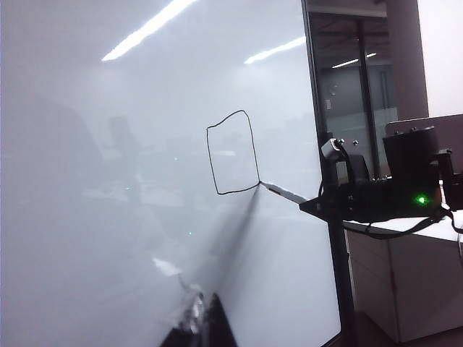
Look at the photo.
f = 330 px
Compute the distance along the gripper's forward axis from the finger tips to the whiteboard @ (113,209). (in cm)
30 cm
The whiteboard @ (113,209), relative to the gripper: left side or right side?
left
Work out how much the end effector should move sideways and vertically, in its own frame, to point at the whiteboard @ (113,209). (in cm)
left: 16 cm and down: 18 cm
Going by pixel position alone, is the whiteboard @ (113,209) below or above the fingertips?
above
